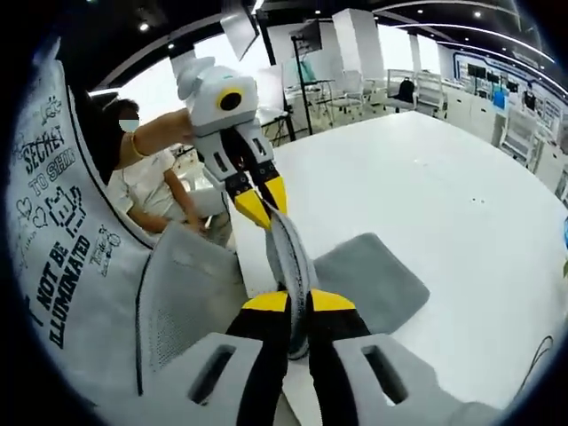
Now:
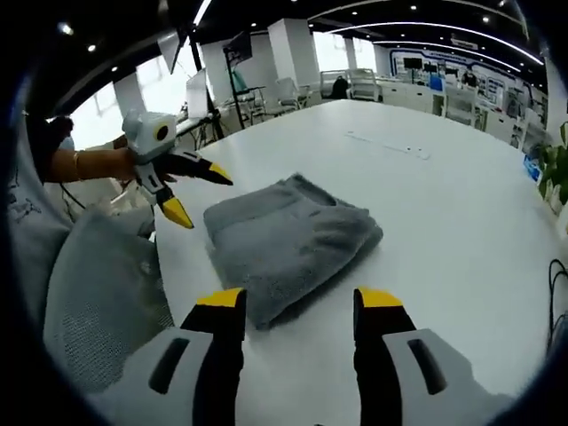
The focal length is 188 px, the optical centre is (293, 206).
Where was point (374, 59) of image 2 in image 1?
[437, 60]
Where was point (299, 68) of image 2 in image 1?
[365, 62]
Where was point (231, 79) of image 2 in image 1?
[299, 68]
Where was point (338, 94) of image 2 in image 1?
[404, 96]
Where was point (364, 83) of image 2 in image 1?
[430, 88]
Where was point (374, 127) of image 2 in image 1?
[445, 161]
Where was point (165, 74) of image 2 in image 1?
[226, 54]
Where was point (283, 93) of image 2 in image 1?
[349, 86]
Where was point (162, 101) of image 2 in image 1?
hidden
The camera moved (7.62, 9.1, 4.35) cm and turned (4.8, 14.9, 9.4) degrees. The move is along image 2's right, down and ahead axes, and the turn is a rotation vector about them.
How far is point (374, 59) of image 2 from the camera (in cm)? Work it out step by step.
In image 1: (437, 60)
Lens distortion: too large to triangulate
Depth by eye ≈ 474.6 cm
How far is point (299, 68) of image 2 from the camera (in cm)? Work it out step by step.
In image 1: (365, 62)
Lens distortion: too large to triangulate
Depth by eye ≈ 355.5 cm
